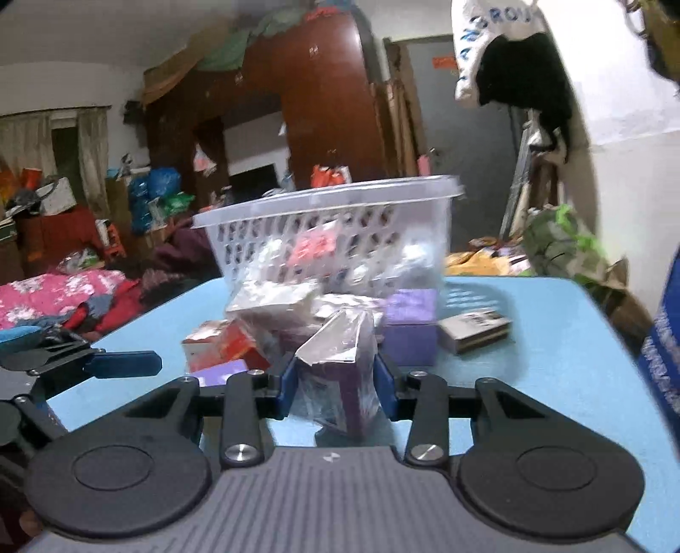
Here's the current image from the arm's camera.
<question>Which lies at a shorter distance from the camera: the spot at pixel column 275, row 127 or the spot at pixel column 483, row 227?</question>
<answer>spot at pixel column 483, row 227</answer>
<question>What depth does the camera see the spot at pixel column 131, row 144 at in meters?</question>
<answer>3.13</answer>
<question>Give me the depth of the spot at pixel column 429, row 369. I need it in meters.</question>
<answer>0.22</answer>
